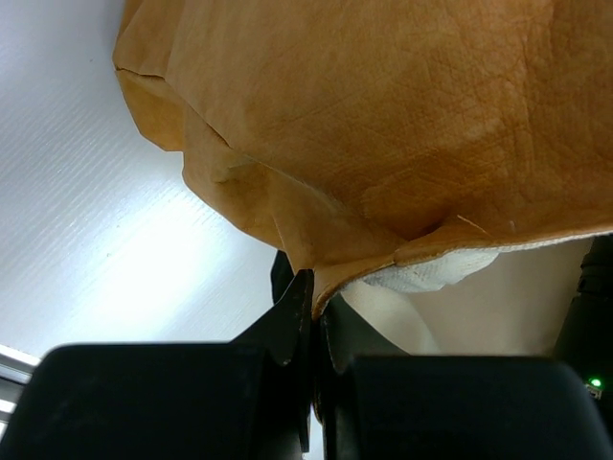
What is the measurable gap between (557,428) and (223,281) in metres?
0.342

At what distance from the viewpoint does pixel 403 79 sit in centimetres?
7.8

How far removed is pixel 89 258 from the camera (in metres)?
0.283

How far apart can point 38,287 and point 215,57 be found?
9.64 inches

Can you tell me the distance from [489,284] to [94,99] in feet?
0.922

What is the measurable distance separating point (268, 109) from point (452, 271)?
0.211ft

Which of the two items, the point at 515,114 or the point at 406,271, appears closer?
the point at 515,114

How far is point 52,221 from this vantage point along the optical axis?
26.1cm

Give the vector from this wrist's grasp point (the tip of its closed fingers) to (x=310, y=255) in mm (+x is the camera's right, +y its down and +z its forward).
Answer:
(-1, -11, -24)

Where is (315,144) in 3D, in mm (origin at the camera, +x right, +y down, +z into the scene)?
(1, -22, 95)

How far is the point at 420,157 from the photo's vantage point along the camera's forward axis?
0.265ft

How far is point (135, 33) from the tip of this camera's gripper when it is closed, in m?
0.170

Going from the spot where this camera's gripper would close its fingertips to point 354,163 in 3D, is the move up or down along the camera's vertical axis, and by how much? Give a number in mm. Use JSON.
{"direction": "up", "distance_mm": 35}

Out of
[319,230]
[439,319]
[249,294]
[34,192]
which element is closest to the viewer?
[319,230]

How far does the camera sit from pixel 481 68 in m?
0.071

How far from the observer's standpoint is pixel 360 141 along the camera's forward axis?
8.8 cm

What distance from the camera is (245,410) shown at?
32 mm

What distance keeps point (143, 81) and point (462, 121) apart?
188 millimetres

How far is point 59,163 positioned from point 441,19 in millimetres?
263

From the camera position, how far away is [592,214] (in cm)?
6.3

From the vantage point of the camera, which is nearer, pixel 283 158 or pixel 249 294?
pixel 283 158

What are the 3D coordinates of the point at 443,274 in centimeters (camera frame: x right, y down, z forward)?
(3.2, 1.1, 9.2)

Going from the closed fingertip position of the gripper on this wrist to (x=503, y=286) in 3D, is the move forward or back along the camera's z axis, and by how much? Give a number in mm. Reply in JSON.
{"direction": "forward", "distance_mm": 80}

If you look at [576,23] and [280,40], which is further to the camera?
[280,40]

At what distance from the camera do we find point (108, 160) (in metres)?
0.263

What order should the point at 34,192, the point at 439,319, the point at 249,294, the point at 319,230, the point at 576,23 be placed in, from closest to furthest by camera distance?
the point at 576,23 → the point at 319,230 → the point at 439,319 → the point at 34,192 → the point at 249,294

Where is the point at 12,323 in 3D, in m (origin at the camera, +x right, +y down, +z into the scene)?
(-0.222, 0.069, 0.275)
